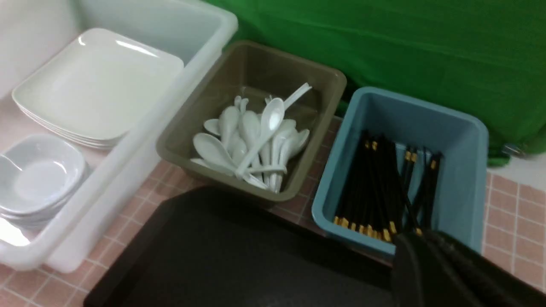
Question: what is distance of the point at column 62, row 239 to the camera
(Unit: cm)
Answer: Approximately 43.2 cm.

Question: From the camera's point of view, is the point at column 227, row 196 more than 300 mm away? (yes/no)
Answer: Yes.

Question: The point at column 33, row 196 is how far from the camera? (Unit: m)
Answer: Approximately 0.545 m.

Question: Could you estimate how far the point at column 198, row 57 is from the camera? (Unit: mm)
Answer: Approximately 611 mm.

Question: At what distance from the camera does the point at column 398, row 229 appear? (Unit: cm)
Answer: Approximately 60.8 cm.

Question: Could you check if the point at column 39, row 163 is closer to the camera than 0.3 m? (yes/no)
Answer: No.

